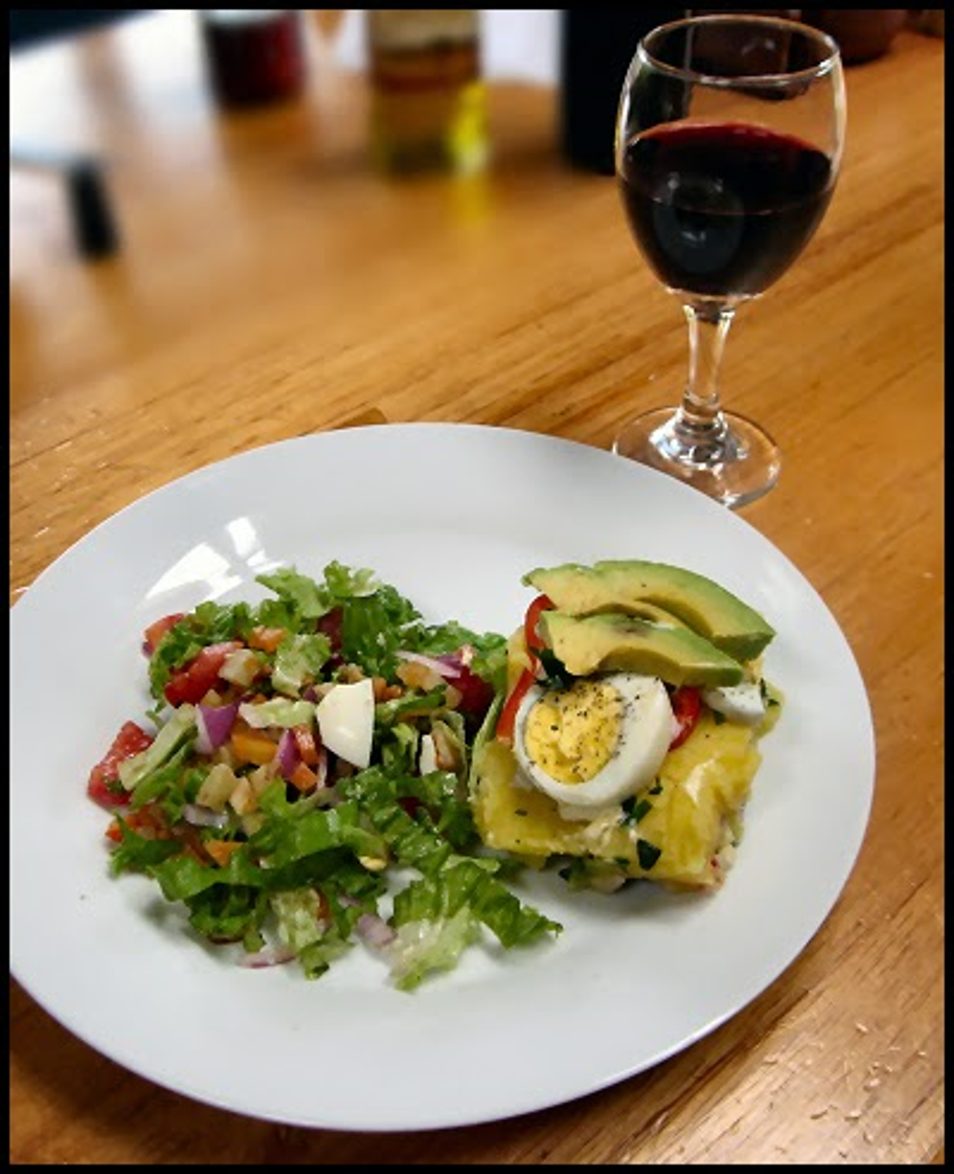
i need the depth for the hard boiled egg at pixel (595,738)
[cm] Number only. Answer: 57.1
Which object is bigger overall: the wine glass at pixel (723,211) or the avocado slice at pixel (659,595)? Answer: wine glass
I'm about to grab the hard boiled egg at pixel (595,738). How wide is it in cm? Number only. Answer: 3.8
